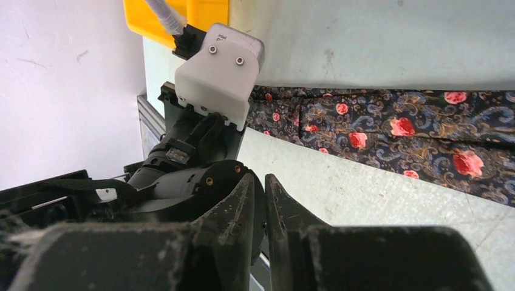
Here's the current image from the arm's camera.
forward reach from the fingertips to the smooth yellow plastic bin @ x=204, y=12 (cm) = 24
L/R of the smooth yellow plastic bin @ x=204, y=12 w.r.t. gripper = left
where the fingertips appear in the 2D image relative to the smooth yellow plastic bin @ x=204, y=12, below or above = below
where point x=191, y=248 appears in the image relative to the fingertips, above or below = below
